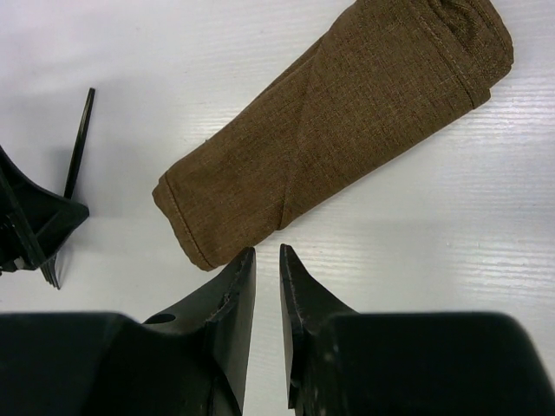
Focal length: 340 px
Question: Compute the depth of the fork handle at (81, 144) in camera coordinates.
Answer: 31 cm

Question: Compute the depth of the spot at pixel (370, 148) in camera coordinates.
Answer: 21 cm

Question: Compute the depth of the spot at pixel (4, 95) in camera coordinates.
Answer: 34 cm

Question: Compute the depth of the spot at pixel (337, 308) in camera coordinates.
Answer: 8 cm

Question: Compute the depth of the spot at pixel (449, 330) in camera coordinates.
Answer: 3 cm

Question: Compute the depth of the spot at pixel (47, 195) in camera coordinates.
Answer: 27 cm

